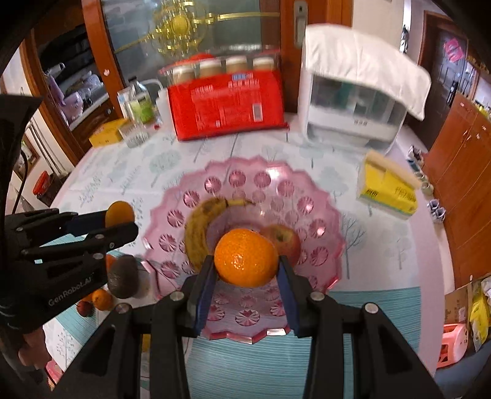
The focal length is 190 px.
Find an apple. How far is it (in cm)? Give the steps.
Location: (284, 237)
Opposite edges: (270, 225), (299, 256)
Size in the image = sqrt((299 - 270)**2 + (256 - 225)**2) = 42 px
Actual size ~ 5.6 cm
Distance = focal length * actual size / size in the image = 190 * 5.6 / 42 = 25.3 cm
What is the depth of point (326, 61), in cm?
22.5
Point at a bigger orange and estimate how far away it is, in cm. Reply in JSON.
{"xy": [246, 258], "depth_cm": 10.1}
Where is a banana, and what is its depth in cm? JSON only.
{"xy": [198, 222], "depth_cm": 26.6}
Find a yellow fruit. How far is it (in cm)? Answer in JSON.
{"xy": [120, 212], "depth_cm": 14.0}
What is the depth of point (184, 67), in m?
0.342
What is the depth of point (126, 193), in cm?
38.1
